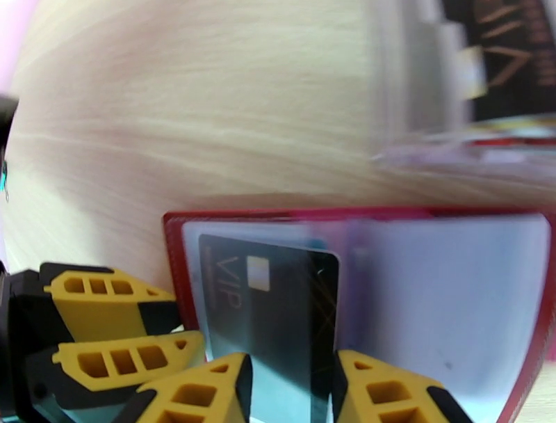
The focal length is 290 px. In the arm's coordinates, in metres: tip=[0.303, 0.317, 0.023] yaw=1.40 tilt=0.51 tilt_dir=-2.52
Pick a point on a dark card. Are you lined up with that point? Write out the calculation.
Dark card: pixel (278, 306)
Where the gripper would land: (298, 357)
Offset right in the image ~ -0.007 m
Offset up in the image ~ 0.019 m
Image right, in the arm's axes = (cos(yaw), sin(yaw)) = (cos(1.40), sin(1.40)) = (0.170, 0.985)
Image up, in the arm's axes = (-sin(yaw), cos(yaw)) = (-0.985, 0.170)
Move = offset right * image right + offset up * image up = -0.007 * (0.170, 0.985) + 0.019 * (-0.985, 0.170) = (-0.020, -0.004) m
Target = tip + move = (0.303, 0.317) + (-0.020, -0.004) = (0.283, 0.313) m
Length of the move = sqrt((-0.020)**2 + (-0.004)**2) = 0.02040 m
Lined up (within 0.02 m)? 0.02040 >= 0.02, so no
